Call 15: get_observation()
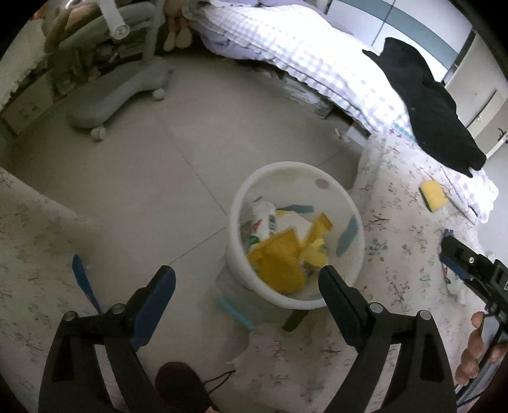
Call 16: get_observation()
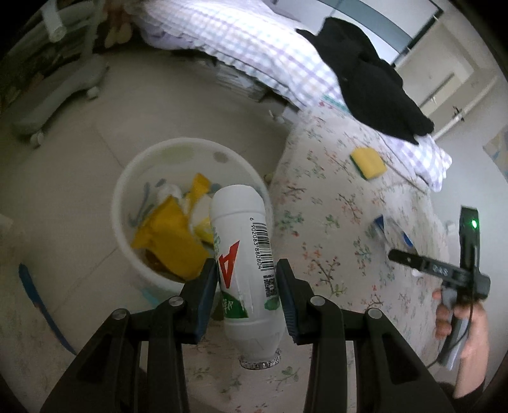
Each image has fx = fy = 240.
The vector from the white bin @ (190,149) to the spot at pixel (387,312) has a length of thirty-eight centimetres.
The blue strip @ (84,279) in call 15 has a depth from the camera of thirty-five centimetres.
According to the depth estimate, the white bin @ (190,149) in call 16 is twenty-four centimetres from the camera.
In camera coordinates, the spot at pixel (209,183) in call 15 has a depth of fifty-seven centimetres.
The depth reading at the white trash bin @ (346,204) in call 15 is twenty-six centimetres.
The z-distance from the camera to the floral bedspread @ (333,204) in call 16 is twenty-seven centimetres.
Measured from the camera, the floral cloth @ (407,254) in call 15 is twenty-two centimetres away.
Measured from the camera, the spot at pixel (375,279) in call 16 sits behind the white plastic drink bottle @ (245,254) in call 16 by fourteen centimetres.
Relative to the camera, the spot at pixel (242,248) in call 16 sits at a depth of ten centimetres.
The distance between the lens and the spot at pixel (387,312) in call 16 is twenty-two centimetres.
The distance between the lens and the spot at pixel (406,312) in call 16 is twenty-four centimetres.
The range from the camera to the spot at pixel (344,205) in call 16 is twenty-seven centimetres.
